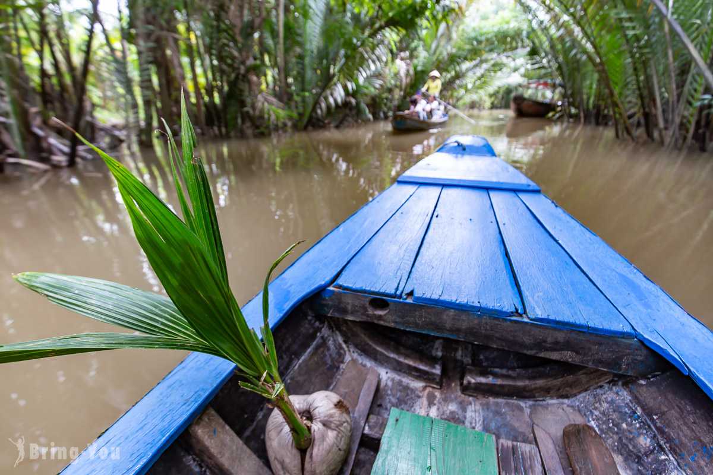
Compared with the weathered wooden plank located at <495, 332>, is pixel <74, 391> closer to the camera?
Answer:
no
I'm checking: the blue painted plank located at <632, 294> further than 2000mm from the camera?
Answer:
no
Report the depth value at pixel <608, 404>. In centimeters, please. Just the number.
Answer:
116.8
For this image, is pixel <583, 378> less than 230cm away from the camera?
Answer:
yes
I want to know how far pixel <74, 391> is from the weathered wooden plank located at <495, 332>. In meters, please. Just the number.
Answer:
1.526
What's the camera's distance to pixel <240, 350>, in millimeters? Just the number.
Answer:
795
